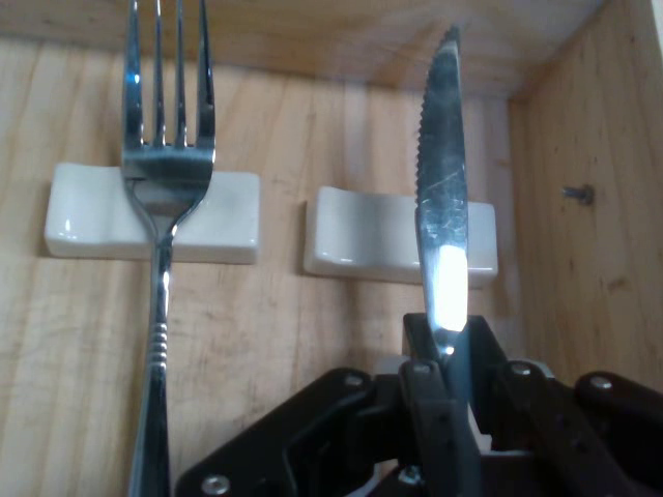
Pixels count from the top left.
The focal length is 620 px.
Give the depth of the fork relative to the camera.
Answer: 225 mm
How far do you reckon the surface at [191, 364] is from the surface at [335, 349]?
Answer: 53 mm
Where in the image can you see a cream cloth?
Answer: This image doesn't seem to have a cream cloth in it.
280 mm — is the knife closer than that to the camera?
Answer: Yes
